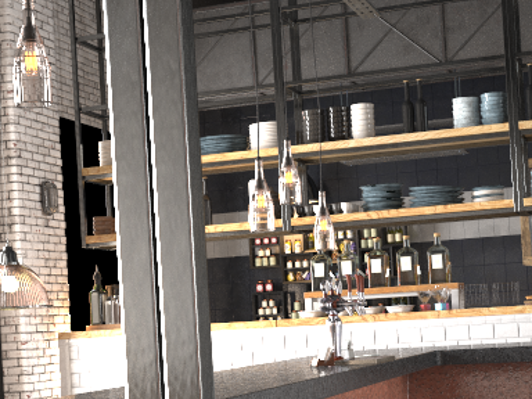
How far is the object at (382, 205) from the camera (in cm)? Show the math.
Edges: (362, 206), (403, 202)
True size ≈ 33.8 cm
Apparent size = √((403 − 362)² + (206 − 202)²) = 41 px
Focal length ≈ 1230 px
Depth = focal length × true size ÷ apparent size = 1230 × 33.8 ÷ 41 = 1014.0 cm
